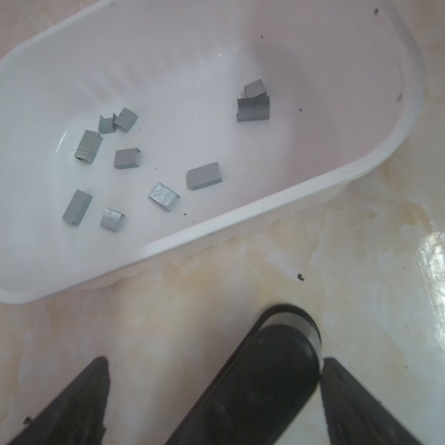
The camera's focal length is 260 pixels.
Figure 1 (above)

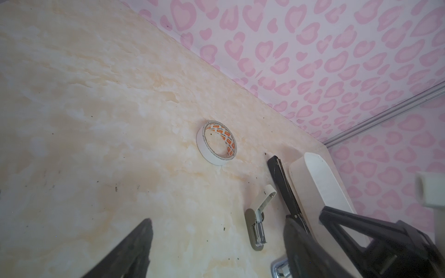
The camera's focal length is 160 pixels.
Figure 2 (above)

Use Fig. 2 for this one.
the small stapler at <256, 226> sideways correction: Right 76 millimeters.
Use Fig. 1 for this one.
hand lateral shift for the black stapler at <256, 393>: Right 17 millimeters.
